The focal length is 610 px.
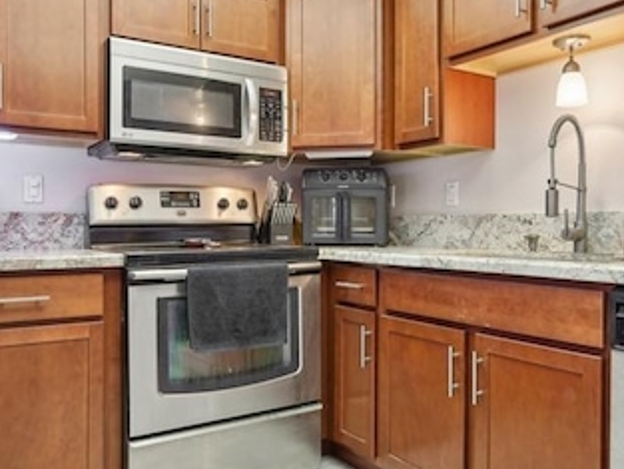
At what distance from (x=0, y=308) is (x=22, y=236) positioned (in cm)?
64

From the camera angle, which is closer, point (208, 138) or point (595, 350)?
point (595, 350)

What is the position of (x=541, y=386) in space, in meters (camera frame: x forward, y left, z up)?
(1.64, -0.63, -0.42)

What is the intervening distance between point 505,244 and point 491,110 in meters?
0.59

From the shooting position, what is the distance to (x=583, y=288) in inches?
60.3

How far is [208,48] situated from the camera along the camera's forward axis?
2.62 meters

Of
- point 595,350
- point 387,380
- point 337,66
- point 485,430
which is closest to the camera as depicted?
point 595,350

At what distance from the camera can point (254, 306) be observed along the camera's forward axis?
226cm

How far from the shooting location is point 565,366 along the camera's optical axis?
61.8 inches

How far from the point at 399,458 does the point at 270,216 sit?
121 centimetres

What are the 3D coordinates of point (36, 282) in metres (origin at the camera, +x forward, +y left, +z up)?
(1.99, 0.88, -0.15)

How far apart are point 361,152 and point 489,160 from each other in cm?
57

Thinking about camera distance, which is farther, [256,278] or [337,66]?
[337,66]

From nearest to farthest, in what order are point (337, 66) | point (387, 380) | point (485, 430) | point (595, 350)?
point (595, 350) → point (485, 430) → point (387, 380) → point (337, 66)

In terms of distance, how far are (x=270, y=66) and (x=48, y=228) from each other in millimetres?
1164

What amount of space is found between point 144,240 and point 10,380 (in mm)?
894

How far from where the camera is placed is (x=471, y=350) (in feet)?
6.11

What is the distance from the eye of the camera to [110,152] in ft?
8.36

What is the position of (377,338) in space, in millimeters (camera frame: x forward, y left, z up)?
(2281, -252, -393)

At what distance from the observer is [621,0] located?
178cm

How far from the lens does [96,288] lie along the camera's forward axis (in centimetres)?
209

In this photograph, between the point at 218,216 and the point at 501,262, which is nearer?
the point at 501,262

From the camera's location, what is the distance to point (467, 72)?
2.53 m
